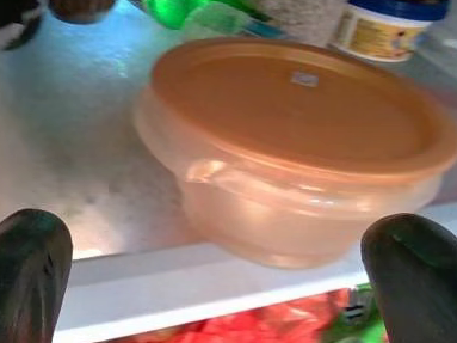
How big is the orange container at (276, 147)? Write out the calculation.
Physical size ~ 12.0 cm
Endpoints: (144, 88), (417, 210)
Size in pixels = sqrt((417 - 144)**2 + (210 - 88)**2) = 299 px
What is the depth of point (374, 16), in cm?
42.0
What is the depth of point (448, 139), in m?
0.205
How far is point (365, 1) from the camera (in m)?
0.416
